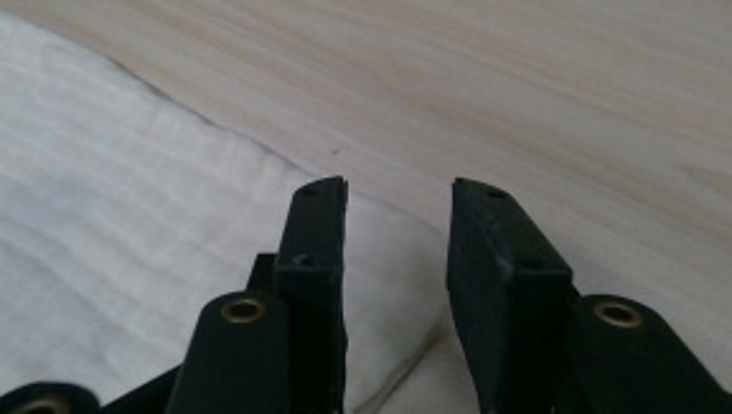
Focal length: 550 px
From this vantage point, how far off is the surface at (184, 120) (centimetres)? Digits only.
15.8
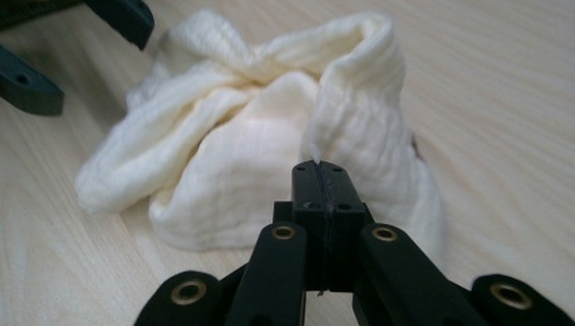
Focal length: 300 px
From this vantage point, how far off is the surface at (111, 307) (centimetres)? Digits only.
12.2
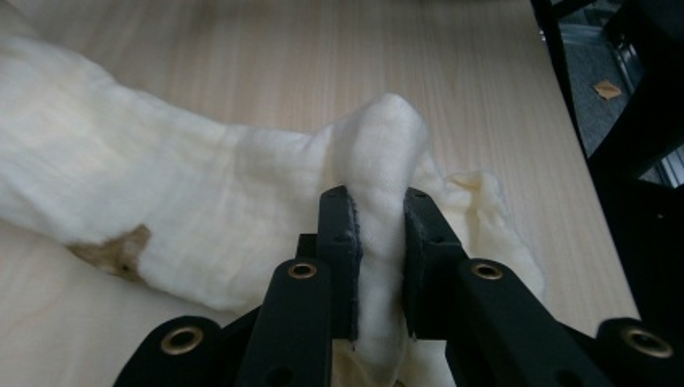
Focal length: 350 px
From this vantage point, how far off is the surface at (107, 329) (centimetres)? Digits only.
13.1
